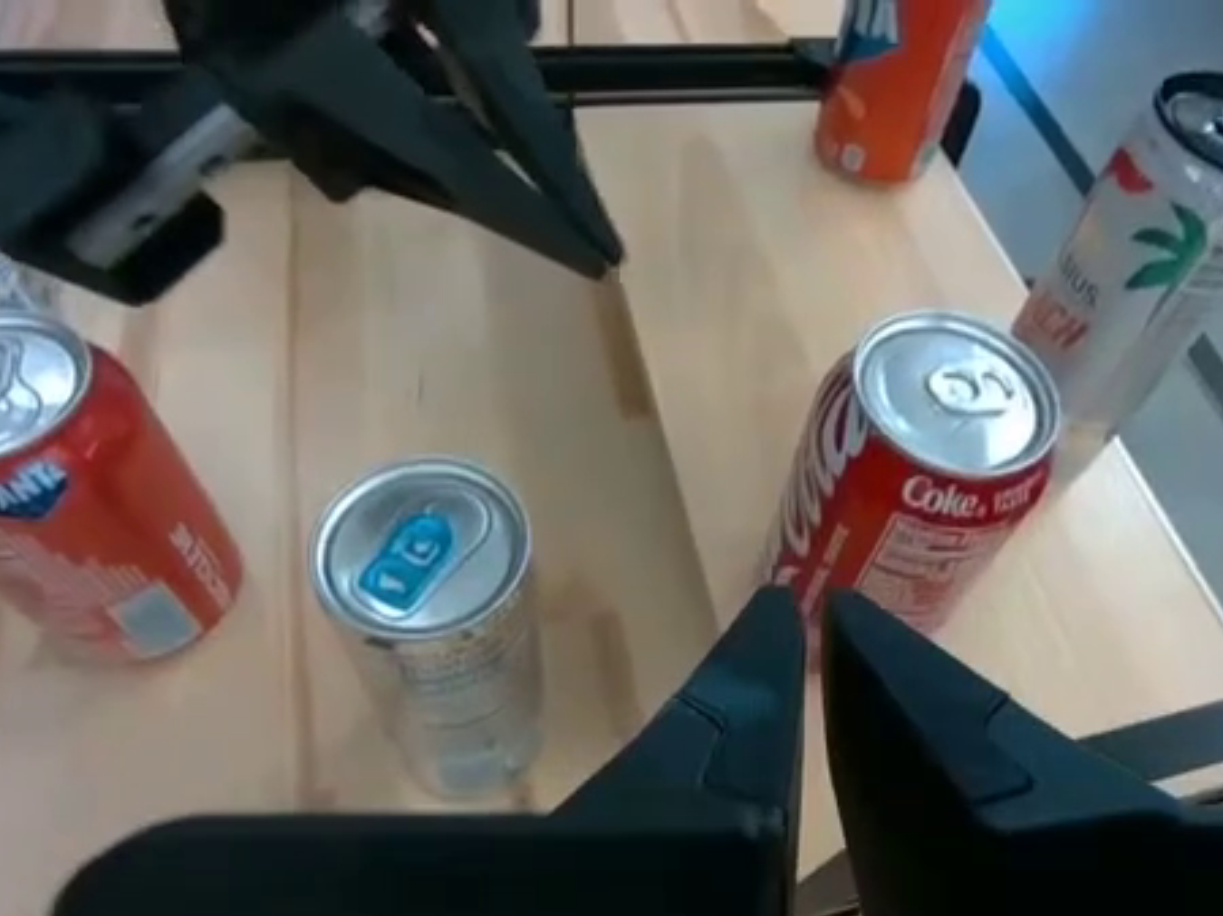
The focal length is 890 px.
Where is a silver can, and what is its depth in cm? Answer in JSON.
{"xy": [419, 542], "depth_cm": 21.7}
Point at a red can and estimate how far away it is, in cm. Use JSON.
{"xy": [33, 466], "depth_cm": 23.0}
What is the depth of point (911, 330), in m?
0.23
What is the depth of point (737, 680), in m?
0.08
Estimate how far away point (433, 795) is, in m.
0.31
